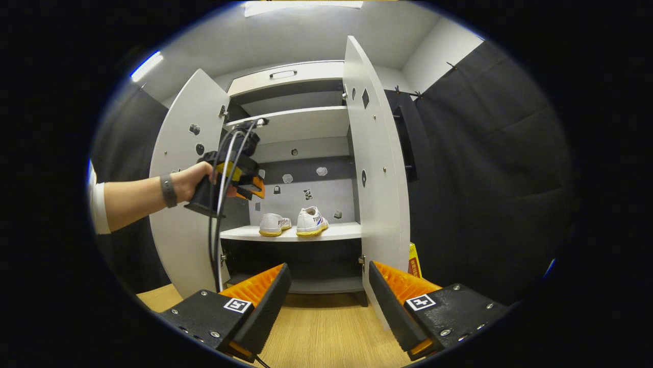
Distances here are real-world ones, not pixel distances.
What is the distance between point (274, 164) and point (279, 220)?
38.0 cm

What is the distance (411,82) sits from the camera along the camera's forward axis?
1471 mm

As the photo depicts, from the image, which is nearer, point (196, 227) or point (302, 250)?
point (196, 227)

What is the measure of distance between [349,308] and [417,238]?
633 mm

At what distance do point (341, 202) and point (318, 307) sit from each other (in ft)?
1.709

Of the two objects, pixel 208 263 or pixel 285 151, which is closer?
pixel 208 263

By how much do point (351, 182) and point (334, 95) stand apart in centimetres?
47.5

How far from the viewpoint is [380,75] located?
61.02 inches

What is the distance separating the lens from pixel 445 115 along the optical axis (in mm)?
748

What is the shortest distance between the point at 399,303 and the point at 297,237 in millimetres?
409

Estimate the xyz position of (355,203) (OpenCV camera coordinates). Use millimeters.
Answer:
(117, 70, 668)

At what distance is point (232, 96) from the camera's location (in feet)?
1.671

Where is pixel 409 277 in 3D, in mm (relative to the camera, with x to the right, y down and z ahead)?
(65, 80, 99)

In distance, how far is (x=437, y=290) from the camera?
0.218ft

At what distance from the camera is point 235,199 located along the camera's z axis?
0.635 meters

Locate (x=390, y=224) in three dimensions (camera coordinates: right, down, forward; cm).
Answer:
(9.0, 5.8, 21.5)

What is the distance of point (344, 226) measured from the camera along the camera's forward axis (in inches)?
23.97

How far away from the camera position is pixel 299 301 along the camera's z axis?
0.461 meters

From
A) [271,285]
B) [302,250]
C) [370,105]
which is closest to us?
[271,285]

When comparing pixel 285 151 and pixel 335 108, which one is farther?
pixel 285 151

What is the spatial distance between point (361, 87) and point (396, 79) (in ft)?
6.736

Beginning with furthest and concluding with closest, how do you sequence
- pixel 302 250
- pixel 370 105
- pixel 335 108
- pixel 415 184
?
pixel 415 184 → pixel 302 250 → pixel 335 108 → pixel 370 105

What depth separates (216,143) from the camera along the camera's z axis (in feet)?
1.531
